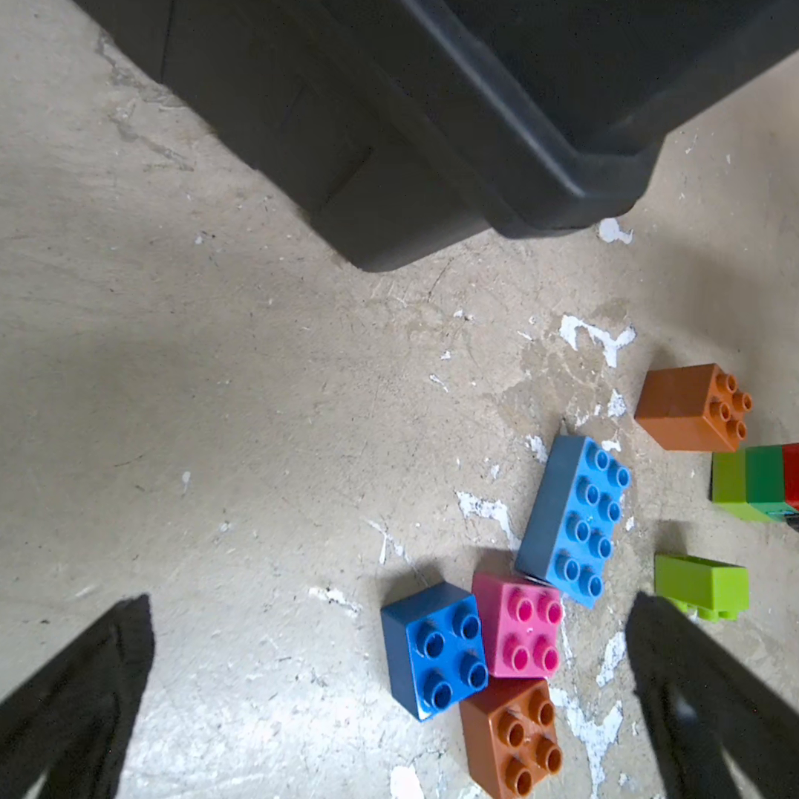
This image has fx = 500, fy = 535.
(1) To shift a zoomed-in viewing window from the blue square at pixel (428,624) over to the orange-brown brick at pixel (691,407), would the window move right or left?
Solution: right
(2) When the orange-brown brick at pixel (691,407) is spotted after the blue square at pixel (428,624) during a straight side-to-side glance across the photo, toward which side, right or left, is the glance moving?
Solution: right
